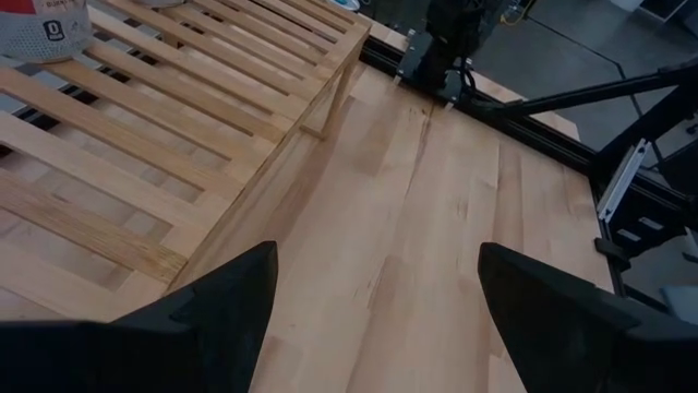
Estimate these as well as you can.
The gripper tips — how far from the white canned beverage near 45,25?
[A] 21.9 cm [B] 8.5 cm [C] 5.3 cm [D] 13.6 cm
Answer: A
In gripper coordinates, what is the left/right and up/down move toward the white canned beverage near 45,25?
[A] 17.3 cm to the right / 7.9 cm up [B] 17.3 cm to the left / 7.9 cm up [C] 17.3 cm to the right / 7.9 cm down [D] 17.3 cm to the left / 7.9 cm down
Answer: B
